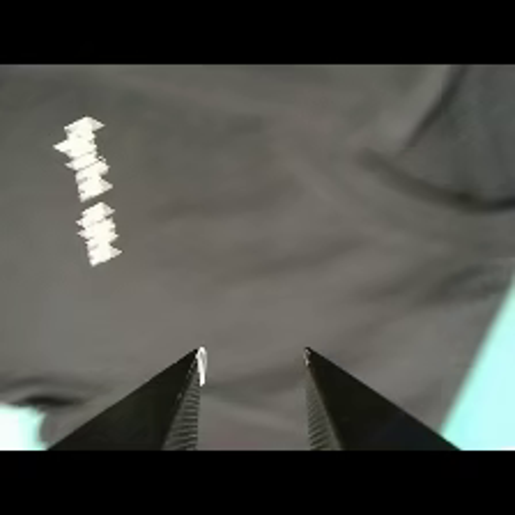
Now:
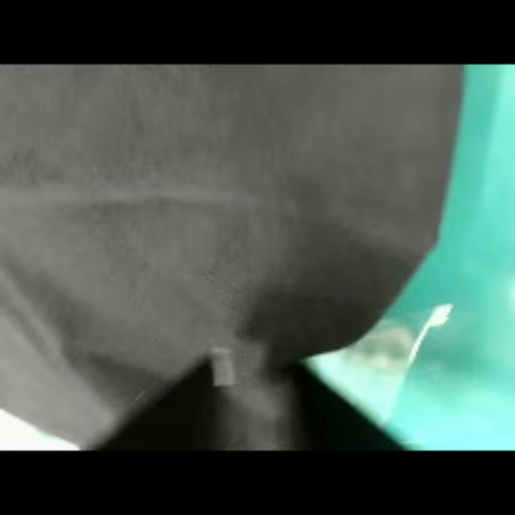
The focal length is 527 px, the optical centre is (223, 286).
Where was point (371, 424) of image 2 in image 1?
on the gripper
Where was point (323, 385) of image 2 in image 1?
on the gripper
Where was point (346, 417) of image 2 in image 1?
on the gripper
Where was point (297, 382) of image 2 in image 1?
on the gripper
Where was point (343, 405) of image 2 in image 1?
on the gripper
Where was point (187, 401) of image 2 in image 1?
on the gripper
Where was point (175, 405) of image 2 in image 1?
on the gripper
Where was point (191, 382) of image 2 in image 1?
on the gripper
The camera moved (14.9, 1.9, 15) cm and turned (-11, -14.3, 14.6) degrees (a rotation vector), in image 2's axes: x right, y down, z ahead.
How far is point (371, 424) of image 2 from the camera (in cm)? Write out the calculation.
Same point in image 1: it moves with the camera, so can't triangulate
Depth ~ 11.6 cm
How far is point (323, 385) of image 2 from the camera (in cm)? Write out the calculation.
Same point in image 1: it moves with the camera, so can't triangulate
Depth ~ 13.7 cm
